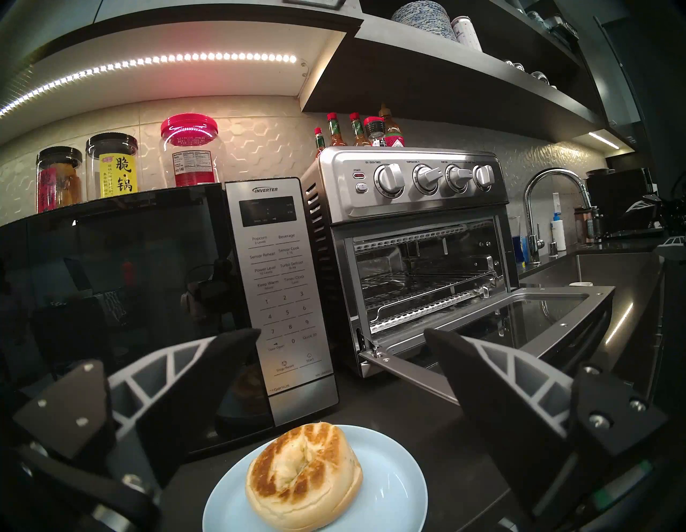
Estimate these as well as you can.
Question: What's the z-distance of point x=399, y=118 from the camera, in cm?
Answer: 85.2

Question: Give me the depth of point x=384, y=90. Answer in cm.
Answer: 66.6

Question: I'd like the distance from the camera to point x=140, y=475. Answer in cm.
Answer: 5.0

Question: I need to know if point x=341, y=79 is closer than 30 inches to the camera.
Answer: Yep.

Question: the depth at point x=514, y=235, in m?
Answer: 1.070

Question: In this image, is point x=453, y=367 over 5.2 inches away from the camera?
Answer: Nope.

